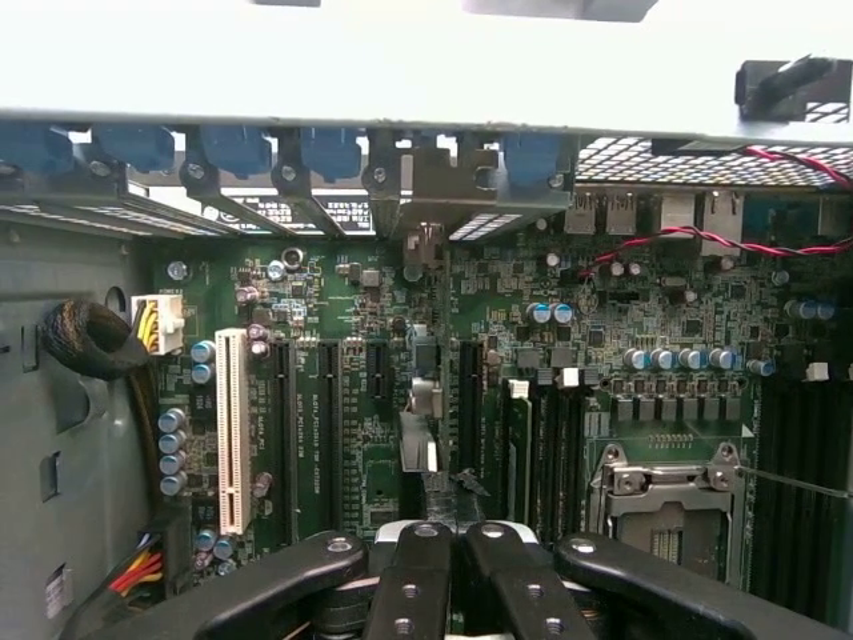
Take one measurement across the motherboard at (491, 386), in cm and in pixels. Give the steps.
True size ≈ 27.3 cm
Opposite edges: (160, 383), (761, 390)
Size in pixels = √((761 − 160)² + (390 − 383)²) = 601 px
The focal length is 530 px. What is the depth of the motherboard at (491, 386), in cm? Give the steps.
Depth = focal length × true size ÷ size in pixels = 530 × 27.3 ÷ 601 = 24.1 cm
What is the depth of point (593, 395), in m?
0.237
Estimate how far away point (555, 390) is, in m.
0.232
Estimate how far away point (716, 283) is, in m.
0.239
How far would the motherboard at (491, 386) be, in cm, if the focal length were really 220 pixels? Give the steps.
Depth = focal length × true size ÷ size in pixels = 220 × 27.3 ÷ 601 = 10.0 cm
